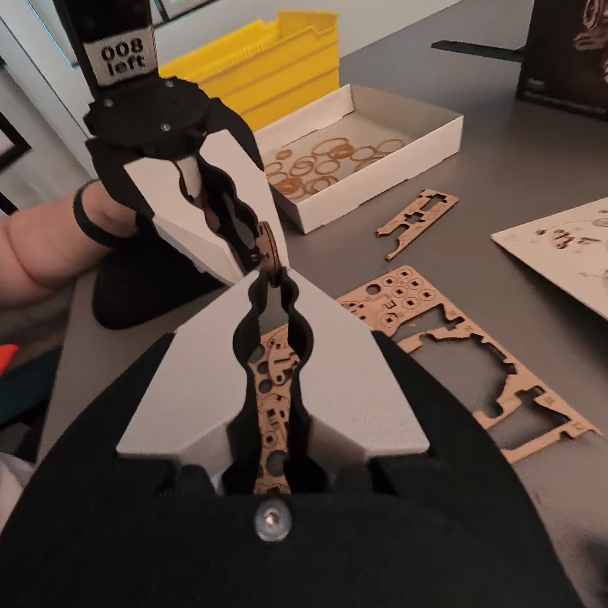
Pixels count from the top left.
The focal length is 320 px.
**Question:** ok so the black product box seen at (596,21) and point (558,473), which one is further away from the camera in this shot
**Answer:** black product box seen at (596,21)

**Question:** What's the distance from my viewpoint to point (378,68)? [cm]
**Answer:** 50.3

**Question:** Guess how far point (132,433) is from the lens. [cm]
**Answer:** 6.5

